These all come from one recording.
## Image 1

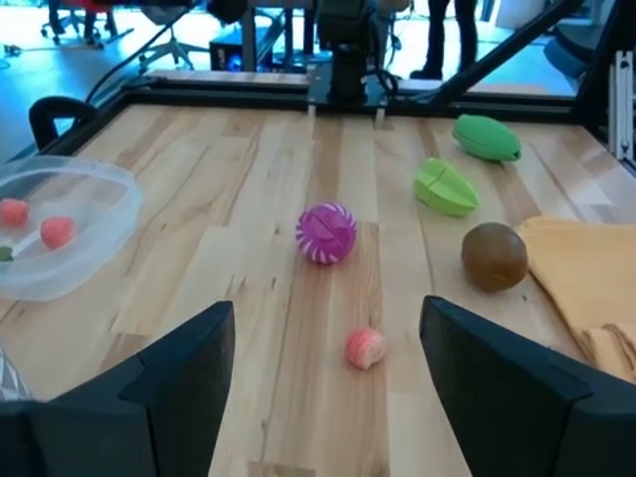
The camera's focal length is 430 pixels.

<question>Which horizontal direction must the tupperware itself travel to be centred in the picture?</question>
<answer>right</answer>
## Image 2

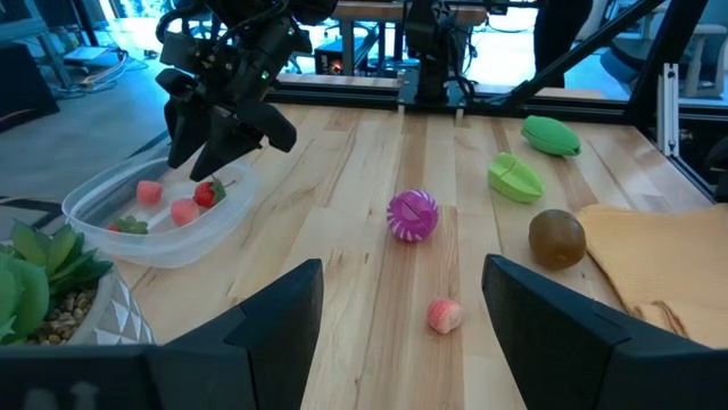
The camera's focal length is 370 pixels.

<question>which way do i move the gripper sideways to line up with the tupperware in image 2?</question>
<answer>left</answer>
